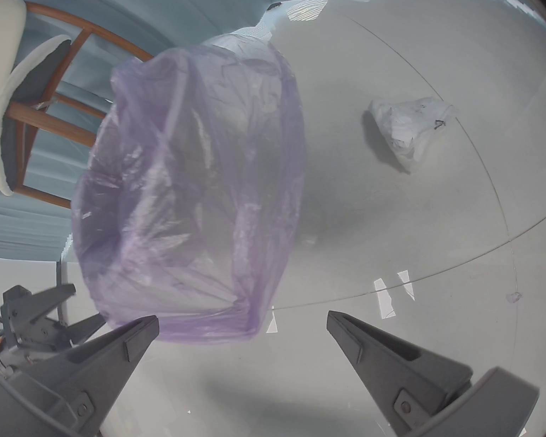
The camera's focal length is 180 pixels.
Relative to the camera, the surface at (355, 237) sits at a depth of 252 millimetres.
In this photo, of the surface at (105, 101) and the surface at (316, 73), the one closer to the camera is the surface at (316, 73).
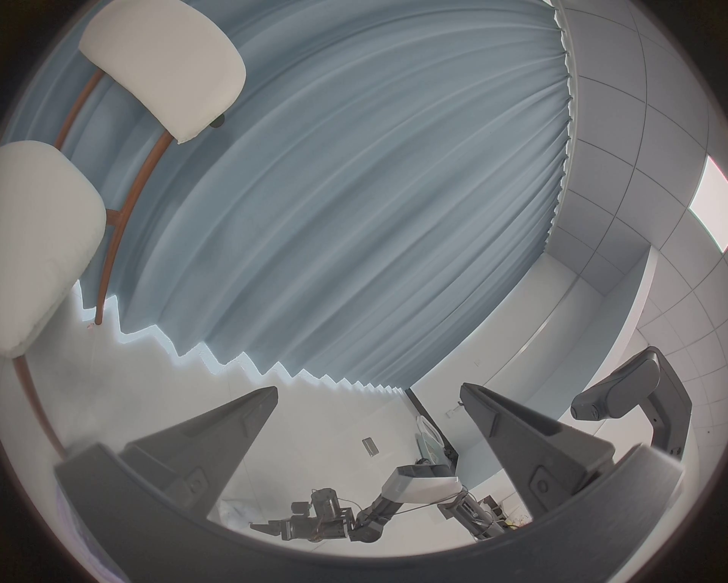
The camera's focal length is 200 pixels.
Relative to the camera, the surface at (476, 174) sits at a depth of 704 millimetres.
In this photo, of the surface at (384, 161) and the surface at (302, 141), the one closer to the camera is the surface at (302, 141).
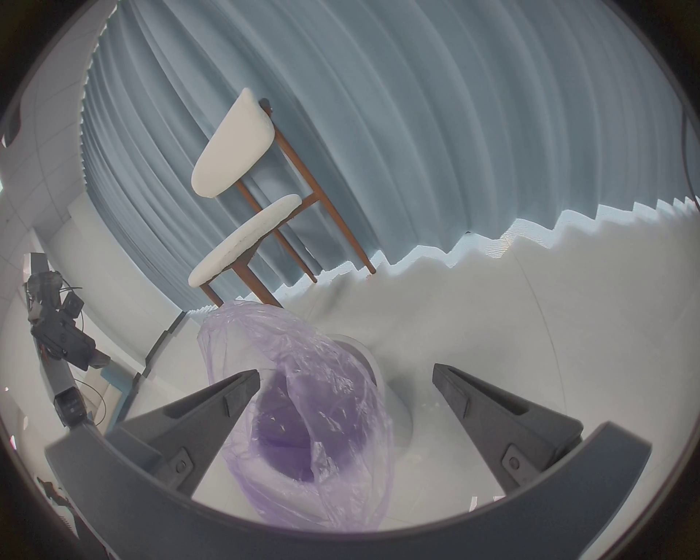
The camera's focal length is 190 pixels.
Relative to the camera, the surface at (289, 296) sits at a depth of 1040 millimetres.
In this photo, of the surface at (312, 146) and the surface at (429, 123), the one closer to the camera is the surface at (429, 123).
